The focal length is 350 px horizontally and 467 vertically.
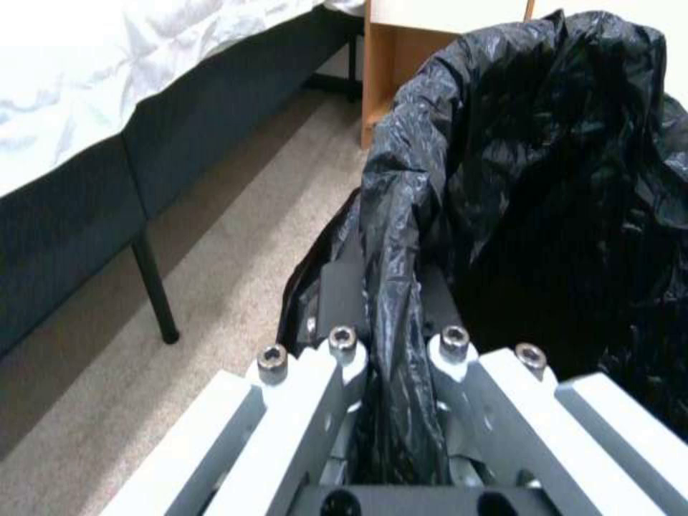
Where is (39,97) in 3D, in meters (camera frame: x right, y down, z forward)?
(-0.259, -0.102, 0.295)

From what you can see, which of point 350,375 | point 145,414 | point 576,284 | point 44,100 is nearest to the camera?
point 350,375

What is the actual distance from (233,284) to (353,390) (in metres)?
0.667

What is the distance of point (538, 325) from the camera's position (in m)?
0.226

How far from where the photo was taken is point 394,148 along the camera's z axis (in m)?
0.121

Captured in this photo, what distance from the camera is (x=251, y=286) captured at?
716 mm

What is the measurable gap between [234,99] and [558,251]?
0.579 m

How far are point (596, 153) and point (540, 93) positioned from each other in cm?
4.1

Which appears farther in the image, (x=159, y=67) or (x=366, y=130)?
(x=366, y=130)

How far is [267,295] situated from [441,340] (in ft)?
2.085

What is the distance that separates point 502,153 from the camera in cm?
17.4

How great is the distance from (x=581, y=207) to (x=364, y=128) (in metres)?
0.914

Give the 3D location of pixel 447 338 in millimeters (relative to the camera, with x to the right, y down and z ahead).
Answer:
(26, 15, 88)

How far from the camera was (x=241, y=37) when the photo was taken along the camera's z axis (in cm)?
57.2

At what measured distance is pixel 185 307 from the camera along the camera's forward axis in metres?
0.675

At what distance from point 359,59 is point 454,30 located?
1.652ft

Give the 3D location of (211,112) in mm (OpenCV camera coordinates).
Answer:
(-221, -183, 583)

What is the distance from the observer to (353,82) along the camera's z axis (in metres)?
1.342

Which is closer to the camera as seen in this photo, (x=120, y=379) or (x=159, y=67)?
(x=159, y=67)

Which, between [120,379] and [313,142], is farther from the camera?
[313,142]

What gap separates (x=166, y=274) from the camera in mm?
731

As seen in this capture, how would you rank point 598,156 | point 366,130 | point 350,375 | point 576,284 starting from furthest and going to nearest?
point 366,130 → point 576,284 → point 598,156 → point 350,375

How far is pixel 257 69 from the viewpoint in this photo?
679mm
